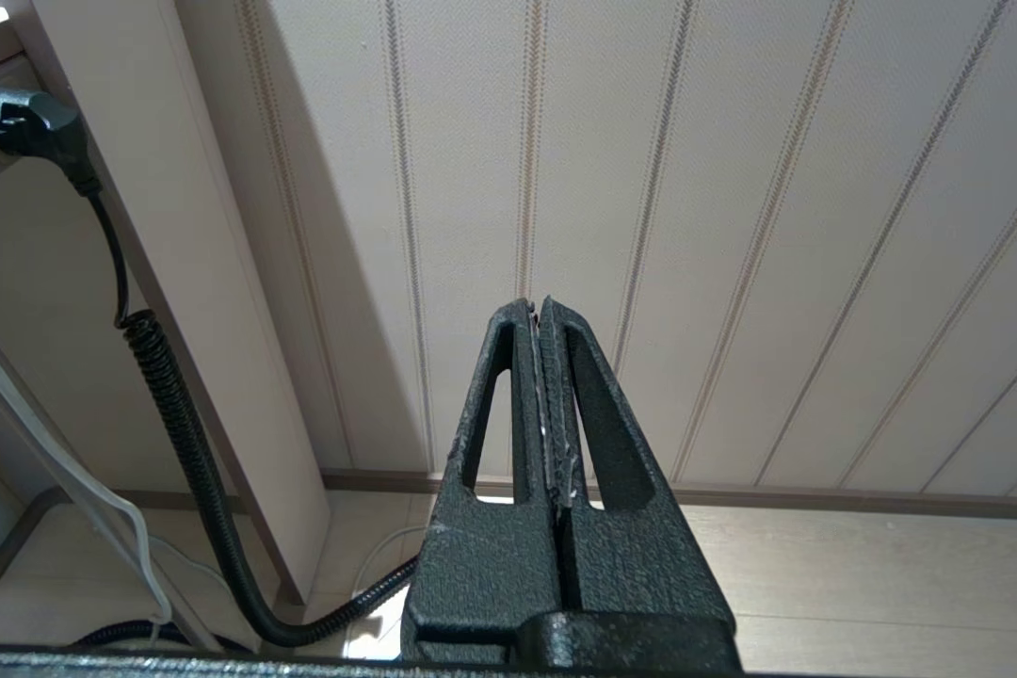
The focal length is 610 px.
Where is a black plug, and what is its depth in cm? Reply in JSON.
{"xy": [33, 125], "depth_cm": 32.4}
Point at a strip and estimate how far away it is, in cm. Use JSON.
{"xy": [728, 330], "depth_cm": 65.1}
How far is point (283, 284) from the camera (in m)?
0.685
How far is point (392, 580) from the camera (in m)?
0.805
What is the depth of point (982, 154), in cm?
49.7
